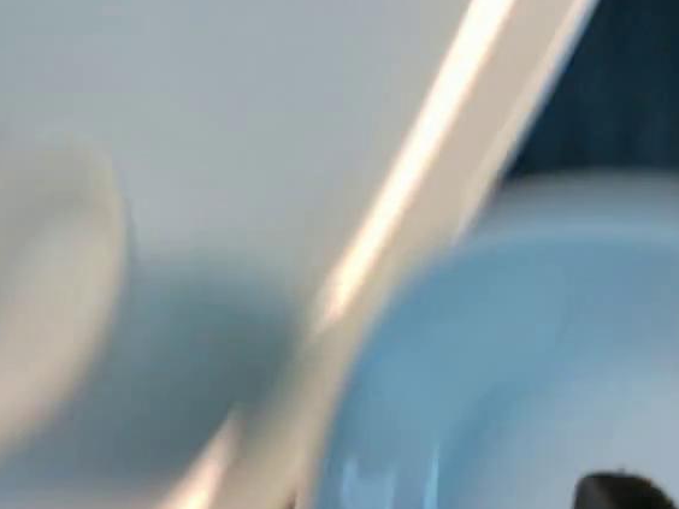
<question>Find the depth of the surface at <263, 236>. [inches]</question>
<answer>It's 8.5 in away.</answer>
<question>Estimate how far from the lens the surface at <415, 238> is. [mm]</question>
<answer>The depth is 207 mm.</answer>
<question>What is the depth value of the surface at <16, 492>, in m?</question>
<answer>Maybe 0.222 m.</answer>
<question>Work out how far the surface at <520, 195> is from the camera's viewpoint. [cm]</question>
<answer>That's 21.5 cm.</answer>
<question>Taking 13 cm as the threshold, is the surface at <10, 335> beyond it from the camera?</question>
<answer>Yes</answer>
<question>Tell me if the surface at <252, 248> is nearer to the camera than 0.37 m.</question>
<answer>Yes</answer>
